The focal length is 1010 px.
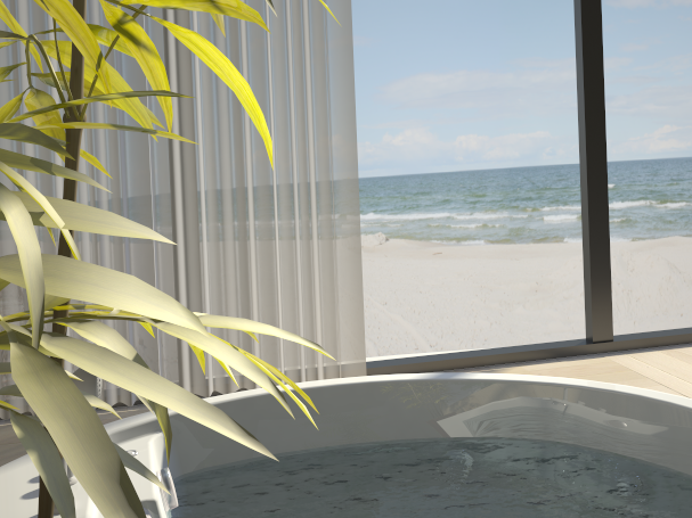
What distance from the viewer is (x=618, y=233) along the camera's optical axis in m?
13.8

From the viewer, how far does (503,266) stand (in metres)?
13.9

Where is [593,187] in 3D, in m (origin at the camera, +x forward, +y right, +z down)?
(3.30, 0.82, -0.24)

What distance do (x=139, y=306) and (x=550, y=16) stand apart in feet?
45.1

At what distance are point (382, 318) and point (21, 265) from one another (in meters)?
13.5

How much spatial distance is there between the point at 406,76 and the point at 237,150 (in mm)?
10792

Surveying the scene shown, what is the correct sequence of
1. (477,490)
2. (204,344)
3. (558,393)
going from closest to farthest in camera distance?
(204,344) < (477,490) < (558,393)

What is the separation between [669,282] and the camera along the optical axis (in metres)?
13.8

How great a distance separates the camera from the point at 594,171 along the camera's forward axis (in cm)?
330

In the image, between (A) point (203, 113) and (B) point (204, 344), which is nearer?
(B) point (204, 344)

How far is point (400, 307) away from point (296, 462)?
37.7ft

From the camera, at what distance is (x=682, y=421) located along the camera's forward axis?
2171mm

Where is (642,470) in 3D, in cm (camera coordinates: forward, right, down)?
(220, 64, 46)

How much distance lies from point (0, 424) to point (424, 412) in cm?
124

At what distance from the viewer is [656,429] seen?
224 centimetres

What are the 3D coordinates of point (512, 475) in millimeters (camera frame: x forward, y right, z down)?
(2232, 363, 468)

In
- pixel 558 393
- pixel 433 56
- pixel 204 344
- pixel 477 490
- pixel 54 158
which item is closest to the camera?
pixel 204 344

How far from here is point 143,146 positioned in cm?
289

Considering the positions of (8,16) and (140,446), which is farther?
(140,446)

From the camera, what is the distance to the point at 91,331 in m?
0.50

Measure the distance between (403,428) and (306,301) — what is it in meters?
0.66

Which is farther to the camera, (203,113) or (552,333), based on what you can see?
(552,333)

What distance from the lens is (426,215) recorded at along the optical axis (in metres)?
13.7
